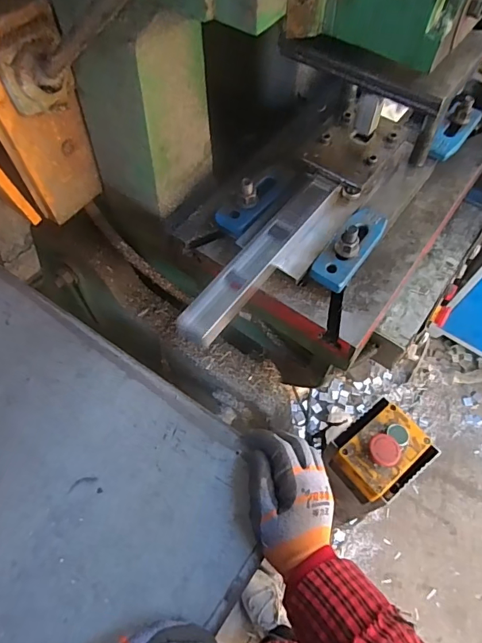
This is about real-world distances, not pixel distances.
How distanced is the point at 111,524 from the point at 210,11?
490 mm

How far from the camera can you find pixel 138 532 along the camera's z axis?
1.451ft

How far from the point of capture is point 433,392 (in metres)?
1.396

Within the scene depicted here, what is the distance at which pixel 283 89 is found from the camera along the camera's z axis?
0.793 metres

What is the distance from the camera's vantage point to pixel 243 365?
0.830 metres

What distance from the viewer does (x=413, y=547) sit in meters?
1.199

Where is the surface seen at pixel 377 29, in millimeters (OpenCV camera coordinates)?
(134, -286, 426)

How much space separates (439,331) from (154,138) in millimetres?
1192

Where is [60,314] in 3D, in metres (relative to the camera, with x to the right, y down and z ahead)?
(-0.224, -0.009, 0.547)

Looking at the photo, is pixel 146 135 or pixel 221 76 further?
pixel 221 76

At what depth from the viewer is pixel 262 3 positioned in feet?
1.189

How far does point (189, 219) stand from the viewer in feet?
2.191

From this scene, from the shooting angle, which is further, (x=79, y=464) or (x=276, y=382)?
(x=276, y=382)

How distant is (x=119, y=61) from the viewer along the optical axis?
48.7 cm

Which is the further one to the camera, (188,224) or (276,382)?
(276,382)

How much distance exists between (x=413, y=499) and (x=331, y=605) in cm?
100.3

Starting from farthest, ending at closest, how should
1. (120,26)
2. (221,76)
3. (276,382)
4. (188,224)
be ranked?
1. (221,76)
2. (276,382)
3. (188,224)
4. (120,26)

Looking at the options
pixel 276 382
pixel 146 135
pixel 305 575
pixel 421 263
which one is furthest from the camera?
pixel 276 382

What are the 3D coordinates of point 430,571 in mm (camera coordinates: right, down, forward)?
(508, 669, 1176)

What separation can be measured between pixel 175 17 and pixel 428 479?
130.0cm

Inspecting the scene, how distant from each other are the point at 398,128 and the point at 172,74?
1.115 feet

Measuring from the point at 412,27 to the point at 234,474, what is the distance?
0.472 m

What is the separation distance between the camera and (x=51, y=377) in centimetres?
51.2
